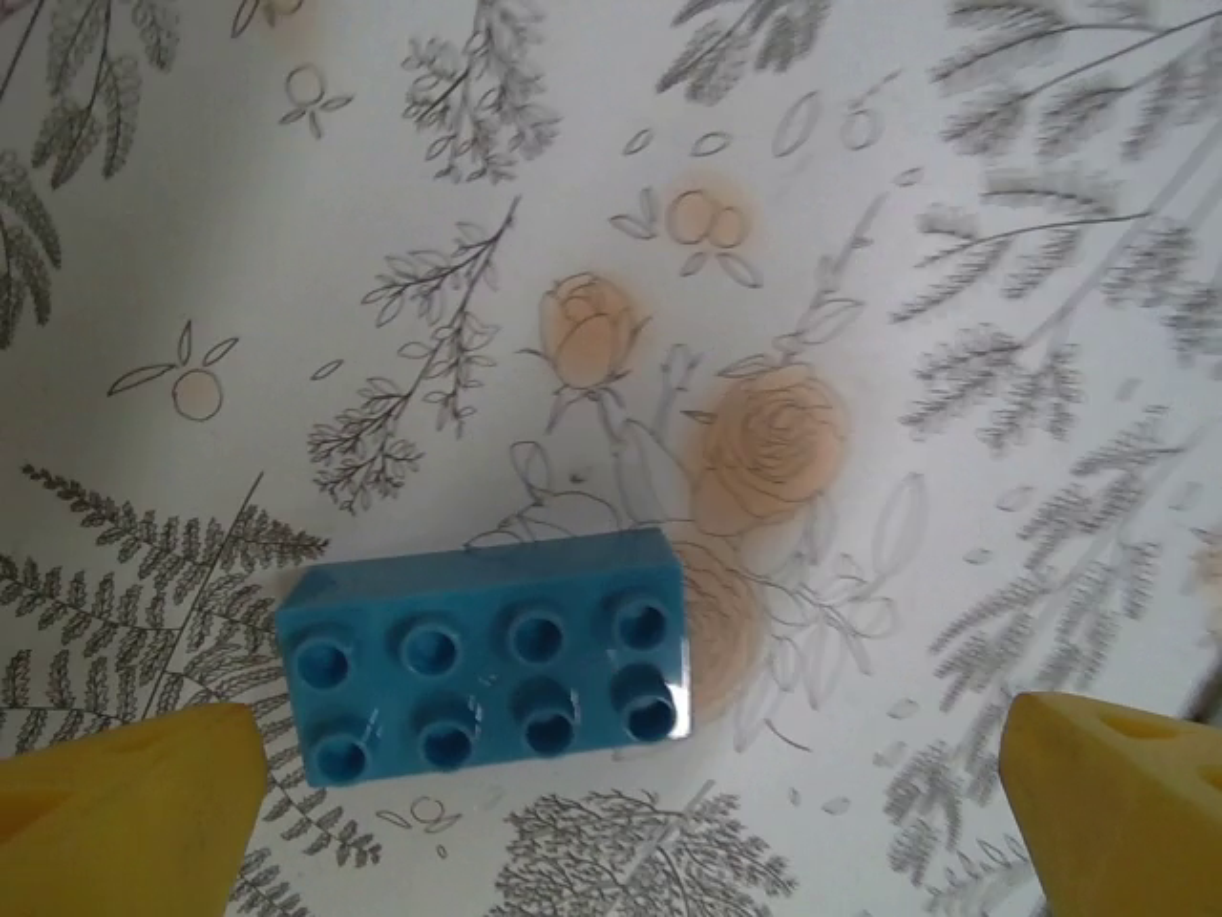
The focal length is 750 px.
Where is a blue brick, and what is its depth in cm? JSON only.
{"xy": [451, 660], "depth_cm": 11.4}
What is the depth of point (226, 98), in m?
0.113
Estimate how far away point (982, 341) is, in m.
0.136
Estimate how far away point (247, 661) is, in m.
0.133
